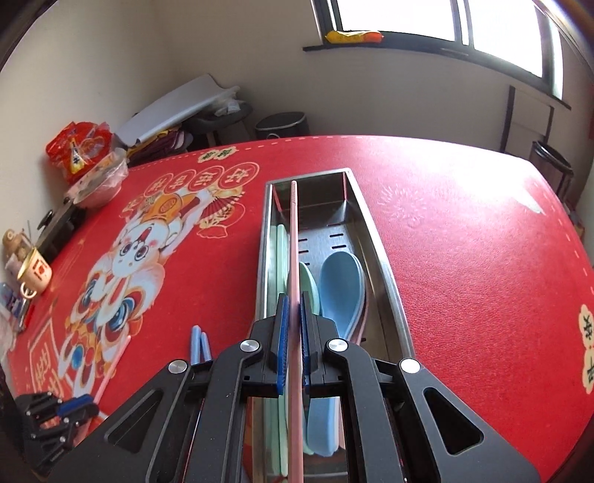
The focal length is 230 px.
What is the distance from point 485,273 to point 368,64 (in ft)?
3.365

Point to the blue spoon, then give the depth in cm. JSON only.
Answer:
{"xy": [342, 290], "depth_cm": 16.2}

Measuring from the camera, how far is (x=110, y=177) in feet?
1.387

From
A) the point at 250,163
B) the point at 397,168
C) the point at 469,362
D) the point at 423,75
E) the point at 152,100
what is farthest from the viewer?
the point at 152,100

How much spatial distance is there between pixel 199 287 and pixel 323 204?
17.0 cm

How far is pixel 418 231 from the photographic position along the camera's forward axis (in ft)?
0.711

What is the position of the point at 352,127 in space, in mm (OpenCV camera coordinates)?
(294, -593, 1000)

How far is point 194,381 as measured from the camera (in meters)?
0.064

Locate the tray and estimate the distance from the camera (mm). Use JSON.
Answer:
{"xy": [386, 282], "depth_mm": 144}

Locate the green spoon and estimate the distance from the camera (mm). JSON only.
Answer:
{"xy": [310, 282], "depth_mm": 167}

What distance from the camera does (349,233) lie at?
0.234m

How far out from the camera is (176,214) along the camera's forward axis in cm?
33.1

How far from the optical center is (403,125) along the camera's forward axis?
0.905 m

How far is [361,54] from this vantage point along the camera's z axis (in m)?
0.712

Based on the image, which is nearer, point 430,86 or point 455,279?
point 455,279

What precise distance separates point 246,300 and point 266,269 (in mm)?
51

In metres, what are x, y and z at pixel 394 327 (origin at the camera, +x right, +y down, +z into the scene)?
(0.065, 0.051, 0.130)

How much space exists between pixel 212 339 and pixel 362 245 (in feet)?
0.533

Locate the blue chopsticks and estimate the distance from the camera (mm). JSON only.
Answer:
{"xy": [199, 344], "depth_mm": 178}

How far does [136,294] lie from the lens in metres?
0.236

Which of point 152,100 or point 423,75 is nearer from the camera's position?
point 423,75
